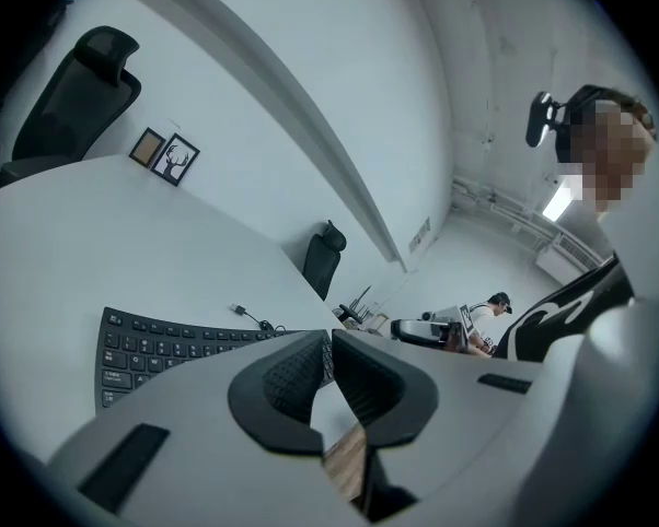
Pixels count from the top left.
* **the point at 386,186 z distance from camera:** 1.22 m
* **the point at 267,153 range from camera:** 0.73 m
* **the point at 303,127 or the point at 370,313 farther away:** The point at 370,313
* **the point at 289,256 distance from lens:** 1.17 m
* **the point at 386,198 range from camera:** 1.30 m
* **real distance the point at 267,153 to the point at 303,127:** 0.25 m
